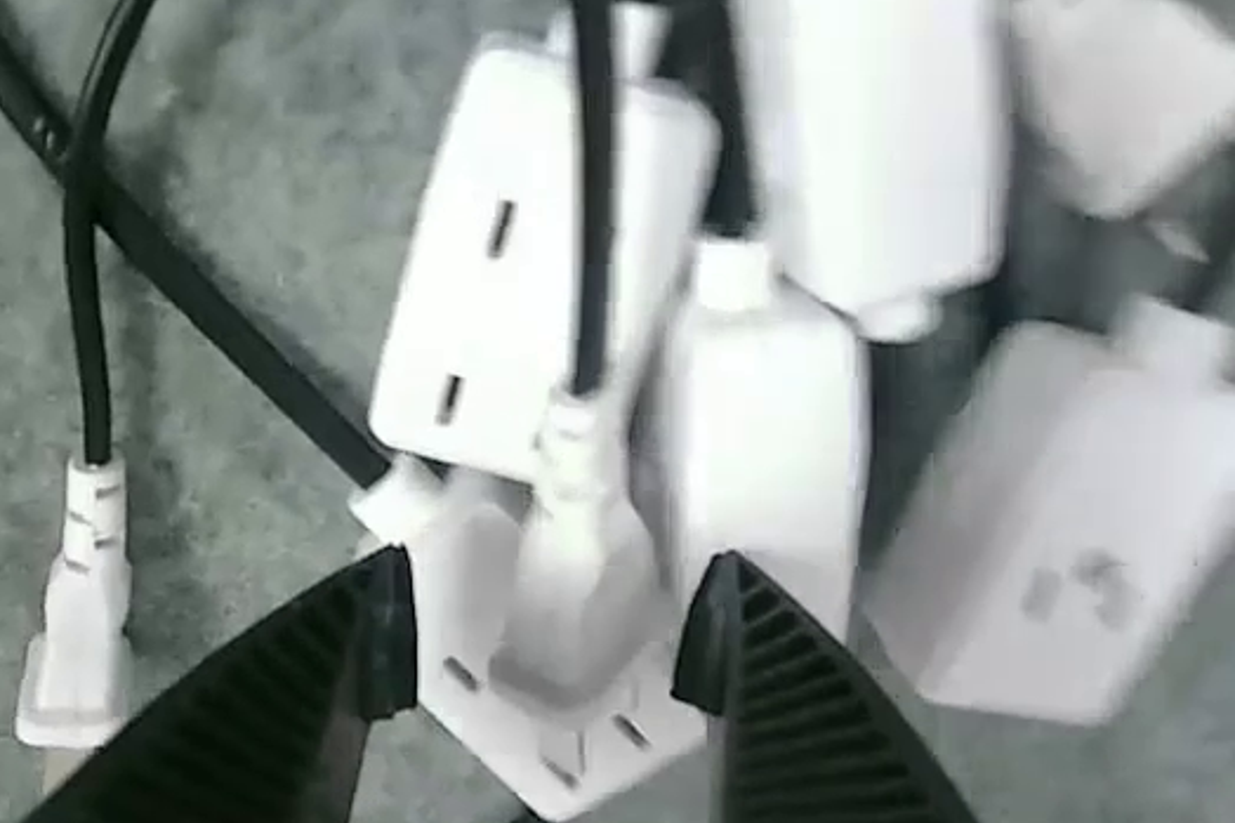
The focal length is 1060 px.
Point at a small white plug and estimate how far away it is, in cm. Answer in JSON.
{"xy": [588, 609], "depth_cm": 13.0}
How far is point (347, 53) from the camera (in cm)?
12.9
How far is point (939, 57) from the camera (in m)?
0.11
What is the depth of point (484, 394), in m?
0.13
